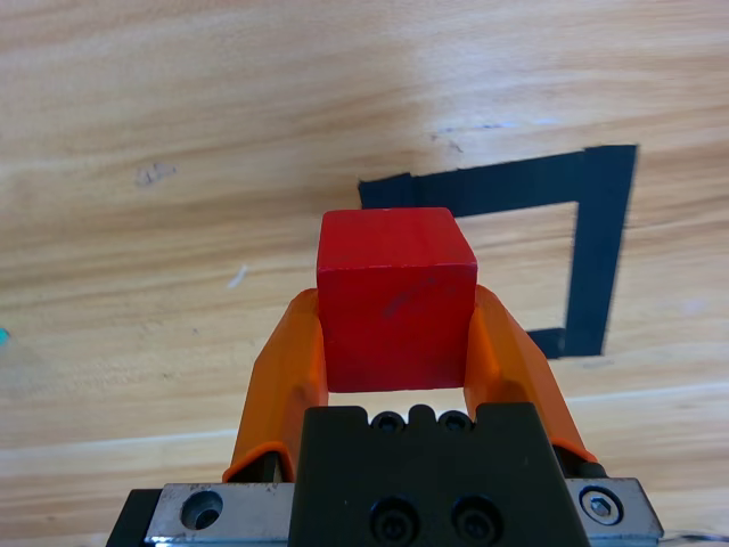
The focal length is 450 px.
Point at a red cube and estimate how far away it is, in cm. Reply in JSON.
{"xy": [395, 299], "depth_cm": 11.2}
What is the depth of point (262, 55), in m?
0.148
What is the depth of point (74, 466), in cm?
26.9
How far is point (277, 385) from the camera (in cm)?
9.6
